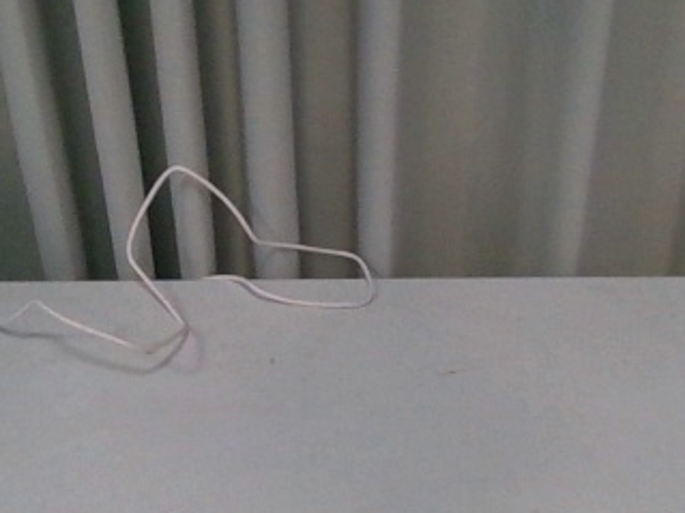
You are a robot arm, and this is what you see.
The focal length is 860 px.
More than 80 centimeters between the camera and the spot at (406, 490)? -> No.
